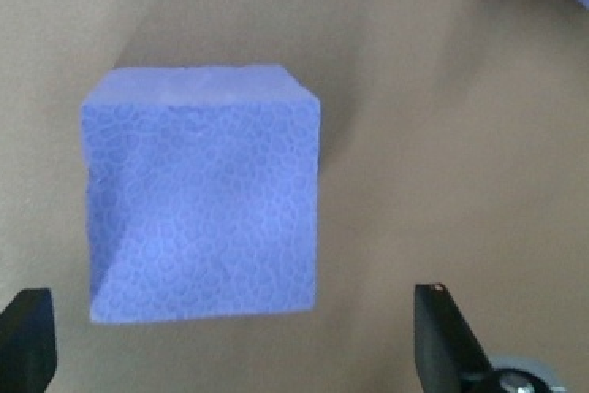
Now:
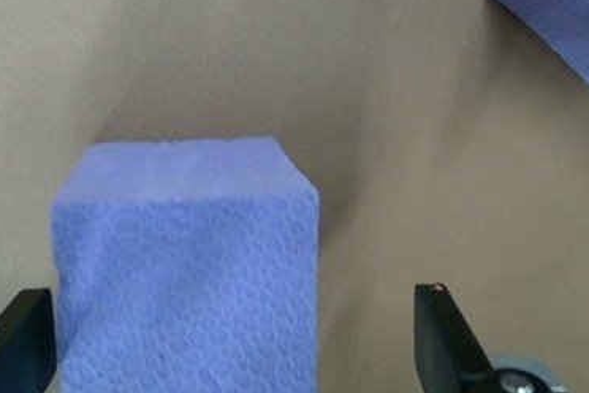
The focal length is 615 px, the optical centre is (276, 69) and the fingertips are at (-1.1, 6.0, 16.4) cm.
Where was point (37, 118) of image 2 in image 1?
[62, 53]
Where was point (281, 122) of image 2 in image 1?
[287, 50]
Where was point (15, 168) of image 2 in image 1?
[46, 101]
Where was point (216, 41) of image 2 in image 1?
out of view
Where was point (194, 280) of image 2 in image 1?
[207, 177]
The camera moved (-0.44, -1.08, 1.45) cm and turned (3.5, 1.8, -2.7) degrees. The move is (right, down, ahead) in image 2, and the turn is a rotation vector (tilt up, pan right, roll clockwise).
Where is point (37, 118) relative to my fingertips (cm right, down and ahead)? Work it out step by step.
Match in image 1: (62, 53)
Lens distortion: small
Without the rotation = (62, 53) rotated by (-3.5, -1.8, 2.7) degrees = (40, 80)
Parallax in y = 80 - 118 = -38 px
Pixels from centre = 80 - 69 = 11 px
Depth = (focal length * move down - pixels from centre * move ahead) / parallax = (615 * (-1.08) - 11 * 1.45) / (-38) = (-664.2 - 15.95) / (-38) = -680.15 / (-38) = 17.9 cm
Right of the camera = (x - centre x) * depth / focal length = (37 - 276) * 17.9 / 615 = -7.0 cm
Down from the camera = (y - centre y) * depth / focal length = (118 - 69) * 17.9 / 615 = 1.4 cm
Offset = (right, down, depth) - fingertips = (-7.0, 1.4, 17.9) - (-1.1, 6.0, 16.4) = (-5.9, -4.6, 1.5) cm
Would the fingertips close on that exact spot? no
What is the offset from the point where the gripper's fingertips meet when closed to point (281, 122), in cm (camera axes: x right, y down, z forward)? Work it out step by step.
Match in image 1: (287, 50)
Lens distortion: small
Without the rotation = (287, 50) rotated by (-3.5, -1.8, 2.7) degrees = (268, 88)
Parallax in y = 88 - 122 = -34 px
Pixels from centre = 88 - 69 = 19 px
Depth = (focal length * move down - pixels from centre * move ahead) / parallax = (615 * (-1.08) - 19 * 1.45) / (-34) = (-664.2 - 27.55) / (-34) = -691.75 / (-34) = 20.3 cm
Right of the camera = (x - centre x) * depth / focal length = (281 - 276) * 20.3 / 615 = 0.2 cm
Down from the camera = (y - centre y) * depth / focal length = (122 - 69) * 20.3 / 615 = 1.7 cm
Offset = (right, down, depth) - fingertips = (0.2, 1.7, 20.3) - (-1.1, 6.0, 16.4) = (1.3, -4.3, 3.9) cm
Would the fingertips close on that exact spot? no
